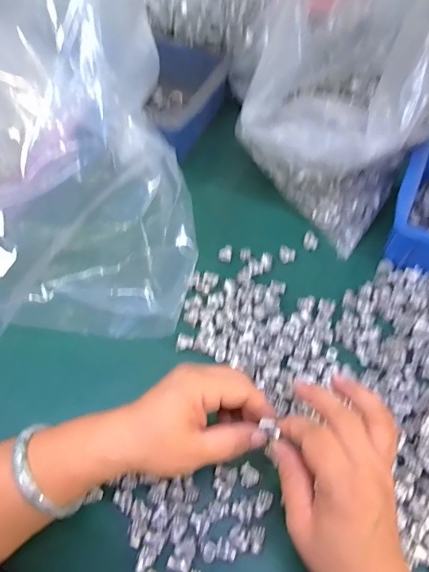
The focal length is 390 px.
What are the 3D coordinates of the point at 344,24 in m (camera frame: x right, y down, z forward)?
(0.172, -0.345, 0.541)

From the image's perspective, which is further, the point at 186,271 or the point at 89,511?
the point at 186,271

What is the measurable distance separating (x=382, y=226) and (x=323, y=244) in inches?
2.94

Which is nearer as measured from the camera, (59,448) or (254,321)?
(59,448)

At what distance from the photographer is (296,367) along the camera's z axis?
37.2 centimetres

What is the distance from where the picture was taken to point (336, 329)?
396 mm

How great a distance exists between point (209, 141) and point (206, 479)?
42.3 centimetres

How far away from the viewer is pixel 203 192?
0.496 m

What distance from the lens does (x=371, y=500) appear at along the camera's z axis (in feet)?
0.736

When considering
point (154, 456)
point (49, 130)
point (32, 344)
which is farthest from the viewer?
point (32, 344)

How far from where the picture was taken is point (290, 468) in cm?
26.1

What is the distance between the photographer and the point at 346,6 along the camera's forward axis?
54.0cm

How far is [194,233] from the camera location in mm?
457

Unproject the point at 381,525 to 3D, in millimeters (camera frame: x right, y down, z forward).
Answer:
(98, 140, 227)

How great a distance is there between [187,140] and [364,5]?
0.282 metres

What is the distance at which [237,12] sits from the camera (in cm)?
53.5

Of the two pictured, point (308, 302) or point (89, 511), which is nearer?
point (89, 511)

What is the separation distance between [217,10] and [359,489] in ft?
1.923

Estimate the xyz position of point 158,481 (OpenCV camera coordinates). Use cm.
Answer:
(-4.6, 16.0, 31.5)

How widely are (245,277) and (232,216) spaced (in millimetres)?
104

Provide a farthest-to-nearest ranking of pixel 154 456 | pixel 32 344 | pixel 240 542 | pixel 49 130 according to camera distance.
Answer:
1. pixel 32 344
2. pixel 49 130
3. pixel 240 542
4. pixel 154 456

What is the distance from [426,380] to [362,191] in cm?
22.3

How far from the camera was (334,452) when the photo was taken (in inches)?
9.34
